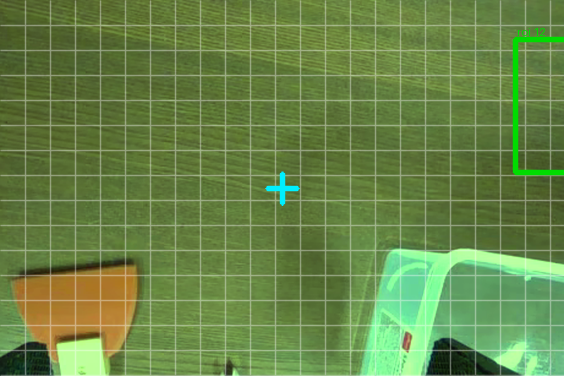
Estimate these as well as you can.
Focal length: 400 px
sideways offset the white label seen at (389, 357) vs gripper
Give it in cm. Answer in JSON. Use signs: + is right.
{"right_cm": 10.4}
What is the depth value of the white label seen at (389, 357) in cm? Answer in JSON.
{"answer_cm": 28.0}
